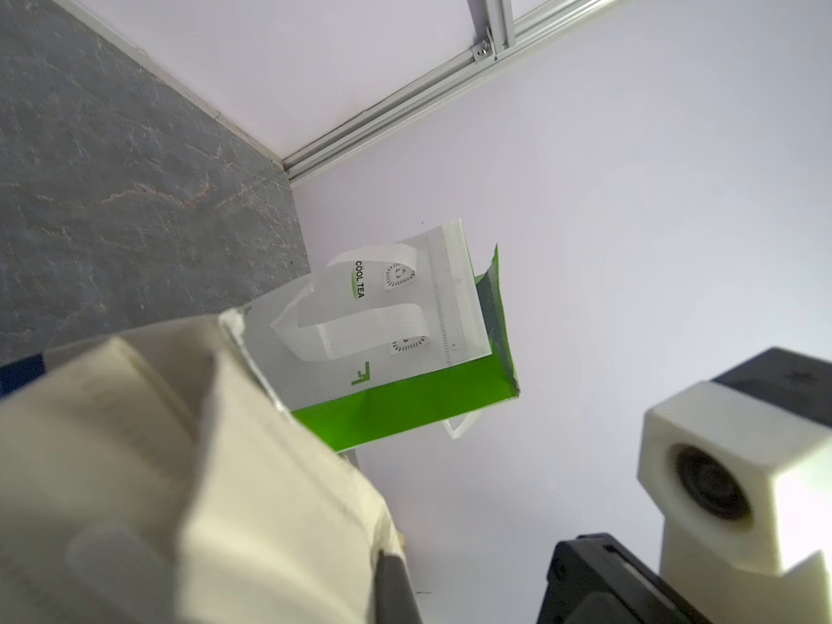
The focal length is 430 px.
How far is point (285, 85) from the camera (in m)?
0.618
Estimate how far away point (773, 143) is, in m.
0.546
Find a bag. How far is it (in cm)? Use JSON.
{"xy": [378, 341], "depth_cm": 28.9}
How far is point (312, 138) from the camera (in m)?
0.741
